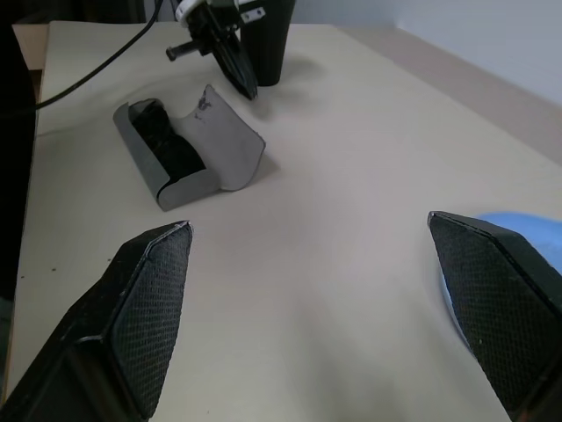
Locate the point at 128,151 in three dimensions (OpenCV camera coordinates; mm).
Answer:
(-156, -62, 362)

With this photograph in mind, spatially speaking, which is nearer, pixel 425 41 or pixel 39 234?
pixel 39 234

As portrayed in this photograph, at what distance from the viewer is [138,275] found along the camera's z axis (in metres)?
0.066

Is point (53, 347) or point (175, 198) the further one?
point (175, 198)

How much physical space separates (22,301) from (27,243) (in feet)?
0.176

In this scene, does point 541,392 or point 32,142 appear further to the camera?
point 32,142

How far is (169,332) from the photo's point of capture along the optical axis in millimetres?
78

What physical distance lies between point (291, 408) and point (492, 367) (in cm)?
15.4

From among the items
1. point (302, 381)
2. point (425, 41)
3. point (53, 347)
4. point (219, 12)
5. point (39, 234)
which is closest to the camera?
point (53, 347)

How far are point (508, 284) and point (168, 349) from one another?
0.072 meters

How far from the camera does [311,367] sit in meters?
0.217

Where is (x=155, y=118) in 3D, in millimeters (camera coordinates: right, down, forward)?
(-125, -95, 356)

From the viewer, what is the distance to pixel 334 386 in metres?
0.210

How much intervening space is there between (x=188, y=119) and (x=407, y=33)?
2.104 feet

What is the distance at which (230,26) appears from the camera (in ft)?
1.224

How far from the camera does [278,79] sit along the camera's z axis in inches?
20.85

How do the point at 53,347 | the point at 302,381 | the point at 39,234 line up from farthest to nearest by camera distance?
the point at 39,234
the point at 302,381
the point at 53,347

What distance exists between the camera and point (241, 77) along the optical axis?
1.299ft

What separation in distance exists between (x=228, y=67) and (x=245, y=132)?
0.288ft

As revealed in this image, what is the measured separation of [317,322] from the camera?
242 mm

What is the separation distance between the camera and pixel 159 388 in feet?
0.238

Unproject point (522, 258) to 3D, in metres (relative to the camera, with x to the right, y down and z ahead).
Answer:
(0.048, 0.009, 0.067)
